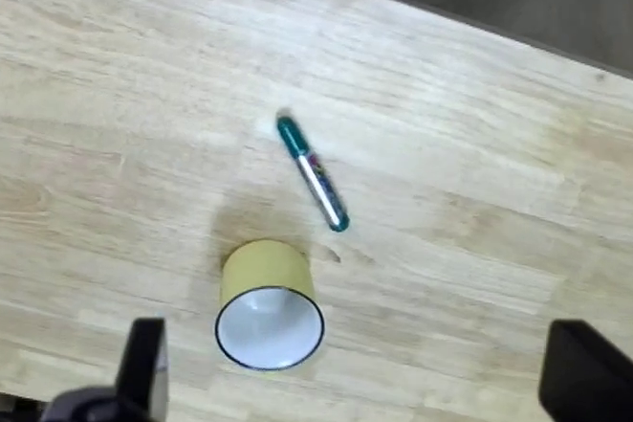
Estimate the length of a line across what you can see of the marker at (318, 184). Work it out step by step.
True size ~ 12.0 cm
Edge pixels: (282, 115), (343, 230)
Size in the image = sqrt((343 - 282)**2 + (230 - 115)**2) = 130 px
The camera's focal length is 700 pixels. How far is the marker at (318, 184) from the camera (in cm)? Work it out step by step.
Depth = focal length * true size / size in the image = 700 * 12.0 / 130 = 64.6 cm
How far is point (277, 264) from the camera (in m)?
0.623
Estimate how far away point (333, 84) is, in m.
0.579
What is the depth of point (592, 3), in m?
1.216
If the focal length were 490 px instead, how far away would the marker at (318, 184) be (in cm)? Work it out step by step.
Depth = focal length * true size / size in the image = 490 * 12.0 / 130 = 45.2 cm
